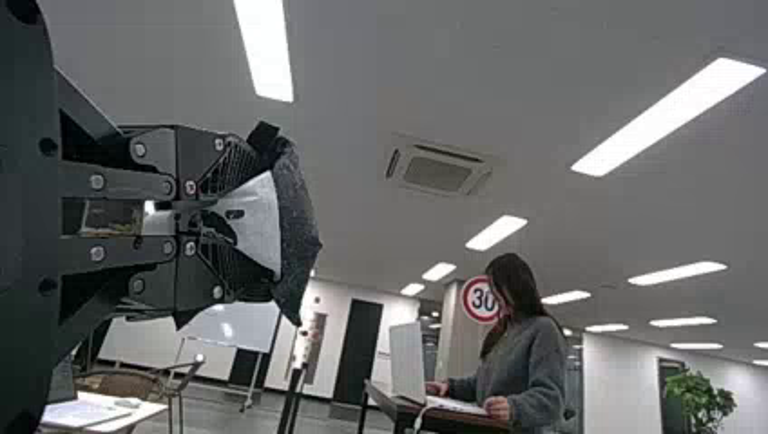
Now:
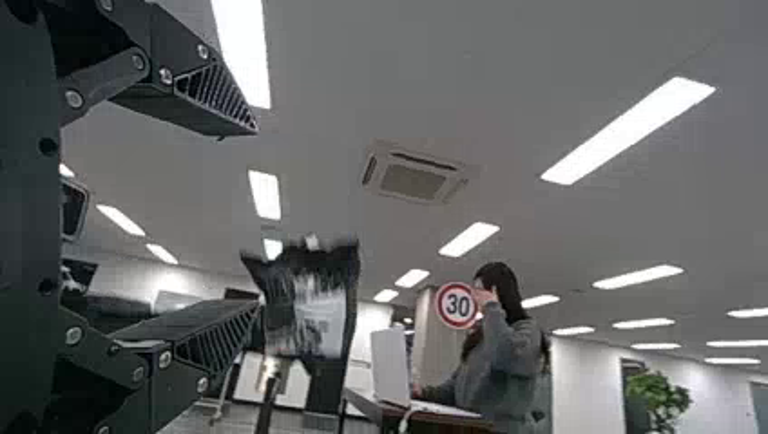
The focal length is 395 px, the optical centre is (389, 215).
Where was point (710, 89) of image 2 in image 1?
[759, 71]
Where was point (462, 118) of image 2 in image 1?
[487, 108]
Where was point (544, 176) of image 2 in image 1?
[574, 167]
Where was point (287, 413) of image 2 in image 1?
[314, 402]
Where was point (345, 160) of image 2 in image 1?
[368, 153]
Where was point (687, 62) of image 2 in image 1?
[733, 42]
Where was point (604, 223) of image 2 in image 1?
[638, 216]
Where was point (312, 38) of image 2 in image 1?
[333, 31]
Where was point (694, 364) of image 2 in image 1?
[738, 366]
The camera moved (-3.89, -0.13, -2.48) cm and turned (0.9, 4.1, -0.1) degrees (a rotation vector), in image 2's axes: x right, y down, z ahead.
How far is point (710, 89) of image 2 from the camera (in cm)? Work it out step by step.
Same point in image 1: (759, 71)
Lens distortion: small
Without the rotation = (759, 71) rotated by (-0.9, -4.1, 0.1) degrees = (708, 87)
Disparity in x = 708 - 710 = -2 px, too small to triangulate
Estimated depth ≈ 213.2 cm
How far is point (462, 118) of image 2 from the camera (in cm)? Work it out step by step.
Same point in image 1: (487, 108)
Lens distortion: small
Without the rotation = (487, 108) rotated by (-0.9, -4.1, 0.1) degrees = (457, 116)
Disparity in x = 457 - 462 = -5 px, too small to triangulate
Estimated depth ≈ 279.9 cm
